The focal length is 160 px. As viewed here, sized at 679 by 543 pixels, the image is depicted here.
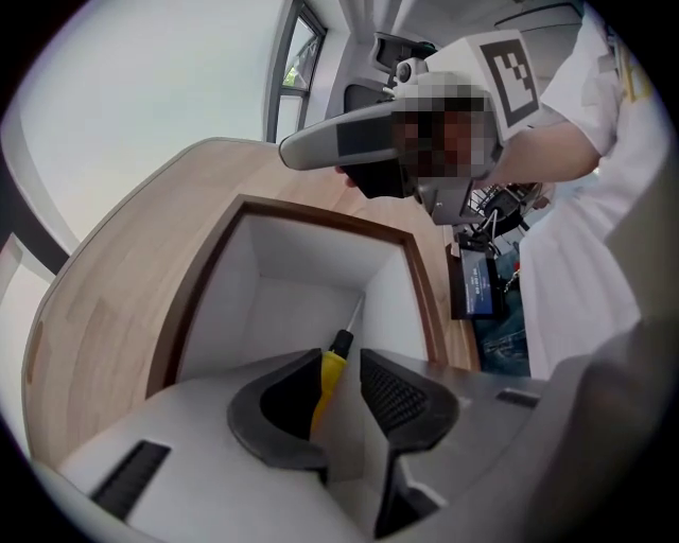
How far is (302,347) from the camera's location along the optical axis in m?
0.137

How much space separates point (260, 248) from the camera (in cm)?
12.0

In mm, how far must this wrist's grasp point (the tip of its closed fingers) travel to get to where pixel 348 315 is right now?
56

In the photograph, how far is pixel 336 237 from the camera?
4.25 inches

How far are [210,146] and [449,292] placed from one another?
66.0cm

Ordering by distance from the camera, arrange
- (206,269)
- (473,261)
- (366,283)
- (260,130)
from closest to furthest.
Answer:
(206,269) < (366,283) < (473,261) < (260,130)

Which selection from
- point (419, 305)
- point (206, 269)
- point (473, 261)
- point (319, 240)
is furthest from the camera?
point (473, 261)

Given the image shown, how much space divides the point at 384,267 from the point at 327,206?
0.583ft

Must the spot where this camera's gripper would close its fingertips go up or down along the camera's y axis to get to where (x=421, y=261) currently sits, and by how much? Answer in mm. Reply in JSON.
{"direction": "up", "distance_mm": 60}

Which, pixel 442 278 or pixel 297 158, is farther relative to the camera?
pixel 442 278

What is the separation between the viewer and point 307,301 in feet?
0.528

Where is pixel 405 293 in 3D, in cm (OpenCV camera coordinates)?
(4.3, 1.5, 9.9)

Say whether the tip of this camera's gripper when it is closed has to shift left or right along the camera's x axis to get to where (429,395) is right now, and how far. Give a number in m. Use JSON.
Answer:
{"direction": "right", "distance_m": 0.023}

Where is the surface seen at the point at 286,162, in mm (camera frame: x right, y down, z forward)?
(-36, -75, 96)

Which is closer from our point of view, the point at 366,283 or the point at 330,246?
the point at 330,246

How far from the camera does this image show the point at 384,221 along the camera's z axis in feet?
0.941

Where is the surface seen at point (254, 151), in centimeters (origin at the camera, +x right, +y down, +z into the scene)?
(-21.7, -30.5, 32.3)

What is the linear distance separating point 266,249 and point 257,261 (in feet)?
0.077

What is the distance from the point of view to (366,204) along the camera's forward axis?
0.990ft

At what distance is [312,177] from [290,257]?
25.7 cm

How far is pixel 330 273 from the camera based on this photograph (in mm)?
150

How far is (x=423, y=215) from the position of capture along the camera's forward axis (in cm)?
34.9

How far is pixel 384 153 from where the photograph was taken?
8.1cm

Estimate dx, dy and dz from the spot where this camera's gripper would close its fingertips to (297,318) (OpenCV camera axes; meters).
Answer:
(-0.049, -0.007, 0.039)

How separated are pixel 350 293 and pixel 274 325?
87mm

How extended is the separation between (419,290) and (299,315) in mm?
111
